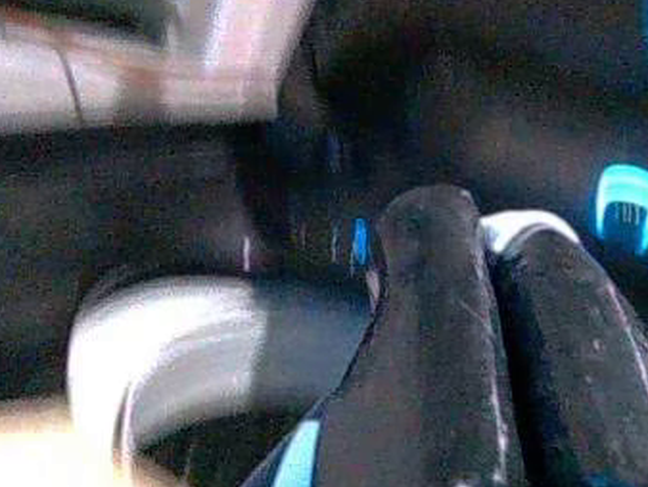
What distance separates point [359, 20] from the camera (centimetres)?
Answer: That's 58.7 centimetres.
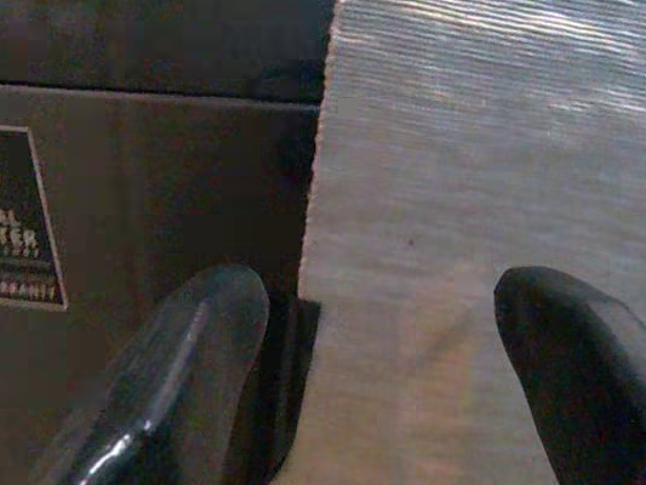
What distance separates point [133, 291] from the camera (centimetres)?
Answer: That's 16.4 centimetres.
